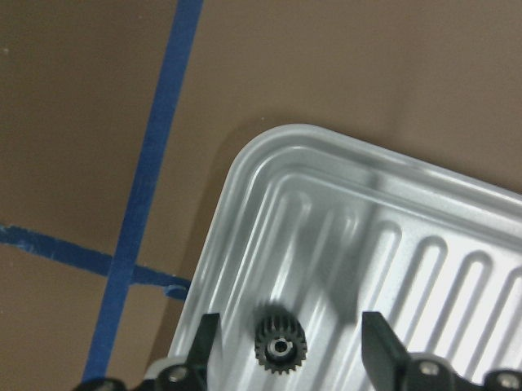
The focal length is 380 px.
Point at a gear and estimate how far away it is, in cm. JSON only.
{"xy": [281, 348], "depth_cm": 15.7}
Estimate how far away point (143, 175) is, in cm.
16.1
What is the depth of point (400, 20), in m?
0.151
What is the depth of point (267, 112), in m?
0.157
